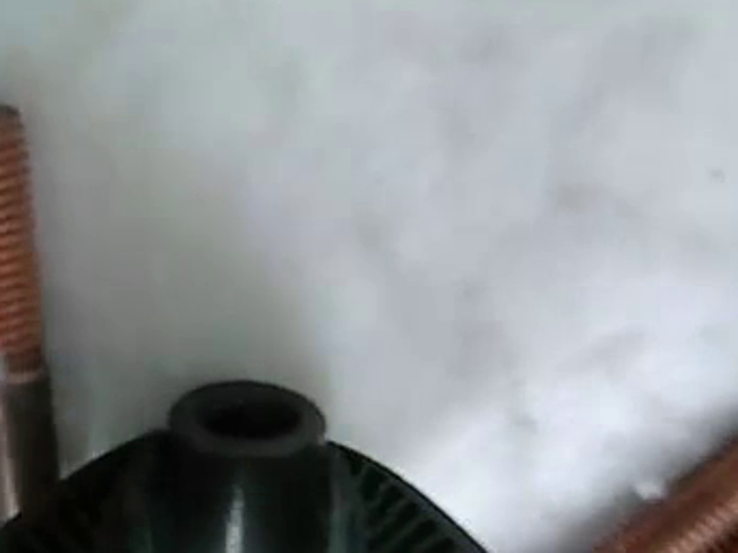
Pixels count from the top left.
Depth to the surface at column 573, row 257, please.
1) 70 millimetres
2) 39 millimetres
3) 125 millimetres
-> 3
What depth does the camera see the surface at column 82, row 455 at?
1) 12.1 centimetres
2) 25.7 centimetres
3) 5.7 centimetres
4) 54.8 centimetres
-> 1
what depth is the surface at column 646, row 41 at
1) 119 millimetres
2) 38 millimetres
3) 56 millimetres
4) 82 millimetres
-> 1
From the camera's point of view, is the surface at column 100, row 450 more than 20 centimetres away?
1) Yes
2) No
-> 2
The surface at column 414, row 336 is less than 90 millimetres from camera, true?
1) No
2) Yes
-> 1
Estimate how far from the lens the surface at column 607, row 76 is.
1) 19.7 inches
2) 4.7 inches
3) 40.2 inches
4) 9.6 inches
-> 2
